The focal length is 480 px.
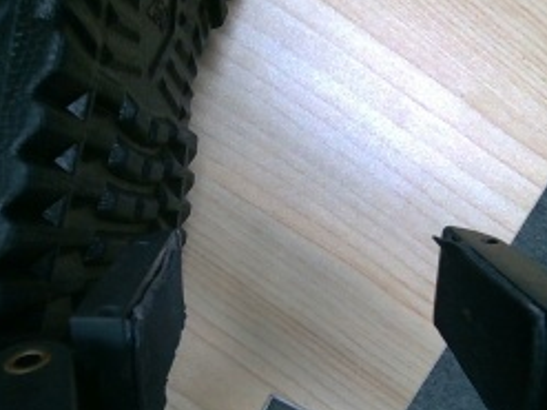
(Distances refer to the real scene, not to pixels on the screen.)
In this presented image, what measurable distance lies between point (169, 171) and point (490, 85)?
0.125 metres

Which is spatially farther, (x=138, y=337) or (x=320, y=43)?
(x=320, y=43)

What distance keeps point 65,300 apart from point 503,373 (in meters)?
0.071

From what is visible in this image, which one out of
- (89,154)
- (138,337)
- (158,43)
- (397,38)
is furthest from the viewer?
(397,38)

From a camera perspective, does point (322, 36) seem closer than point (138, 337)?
No

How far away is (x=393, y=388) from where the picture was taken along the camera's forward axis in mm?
164

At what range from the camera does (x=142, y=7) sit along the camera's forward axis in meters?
0.108

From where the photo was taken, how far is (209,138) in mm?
168

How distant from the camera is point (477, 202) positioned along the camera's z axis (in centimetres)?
17.5

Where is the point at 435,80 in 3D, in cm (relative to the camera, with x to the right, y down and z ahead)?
(5.9, -4.5, 17.9)

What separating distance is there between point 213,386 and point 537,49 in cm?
17.1

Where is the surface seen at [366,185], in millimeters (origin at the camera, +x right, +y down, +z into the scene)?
(33, -7, 172)

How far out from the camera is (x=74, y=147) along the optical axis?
8.5cm

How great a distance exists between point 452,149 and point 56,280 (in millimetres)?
143

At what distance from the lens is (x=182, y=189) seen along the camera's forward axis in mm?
144

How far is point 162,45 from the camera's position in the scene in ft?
0.404

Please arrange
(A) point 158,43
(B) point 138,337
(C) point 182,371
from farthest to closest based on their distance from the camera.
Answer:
1. (C) point 182,371
2. (A) point 158,43
3. (B) point 138,337

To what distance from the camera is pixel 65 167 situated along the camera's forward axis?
0.276 feet

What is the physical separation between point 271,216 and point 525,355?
0.106 meters

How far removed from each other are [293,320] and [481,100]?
0.106 metres

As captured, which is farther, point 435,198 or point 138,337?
point 435,198

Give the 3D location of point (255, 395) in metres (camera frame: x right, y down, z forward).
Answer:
(-0.006, 0.064, 0.159)

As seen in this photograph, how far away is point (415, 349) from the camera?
16.7cm
